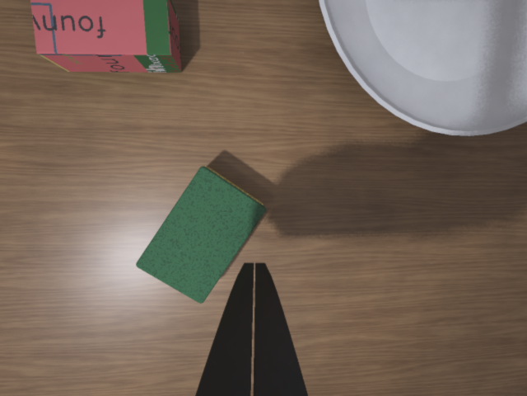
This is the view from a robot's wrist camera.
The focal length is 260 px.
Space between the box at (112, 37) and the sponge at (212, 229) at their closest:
7.4 centimetres
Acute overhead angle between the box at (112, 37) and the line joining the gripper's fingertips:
3°
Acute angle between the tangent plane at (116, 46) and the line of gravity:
90°
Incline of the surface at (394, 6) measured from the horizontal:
0°
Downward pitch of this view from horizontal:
82°
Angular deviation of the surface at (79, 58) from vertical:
0°
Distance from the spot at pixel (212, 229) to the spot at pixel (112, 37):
14.1 centimetres
